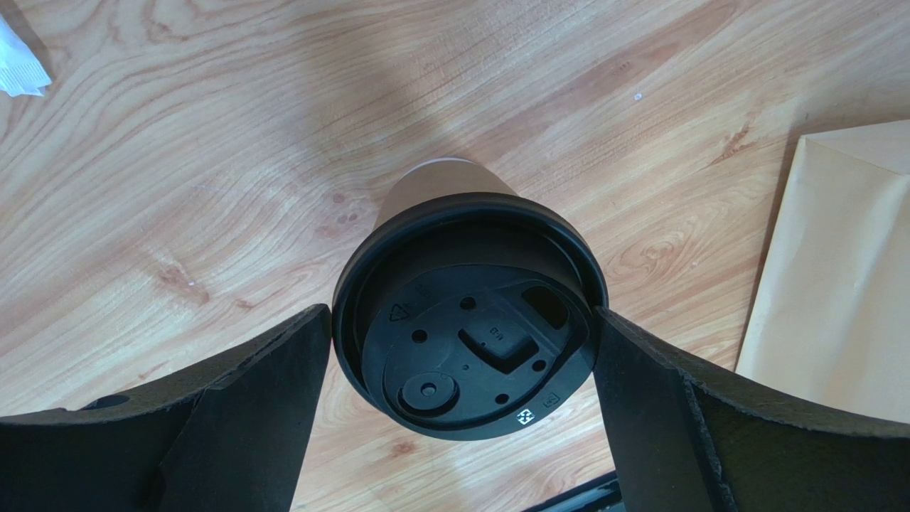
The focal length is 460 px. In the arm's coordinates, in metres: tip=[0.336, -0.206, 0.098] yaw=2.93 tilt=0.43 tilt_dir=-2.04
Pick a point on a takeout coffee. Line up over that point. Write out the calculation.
Takeout coffee: pixel (467, 331)
Going straight down, the gripper lands at: (459, 319)
Error right in the picture ≈ 0.001 m
Error up in the picture ≈ 0.006 m (measured parallel to the ground, though from here the point appears below the landing spot)
Picture right, in the arm's axes = (cos(yaw), sin(yaw)) = (cos(2.93), sin(2.93)) = (-0.978, 0.210)
Picture up, in the arm's axes = (-sin(yaw), cos(yaw)) = (-0.210, -0.978)
Move = error right * picture right + error up * picture up = 0.001 * (-0.978, 0.210) + 0.006 * (-0.210, -0.978) = (-0.002, -0.006) m
New position = tip + move = (0.336, -0.206) + (-0.002, -0.006) = (0.334, -0.212) m
Distance to move = sqrt((-0.002)^2 + (-0.006)^2) = 0.006 m
Already lined up (within 0.02 m)? 0.006 < 0.02, so yes
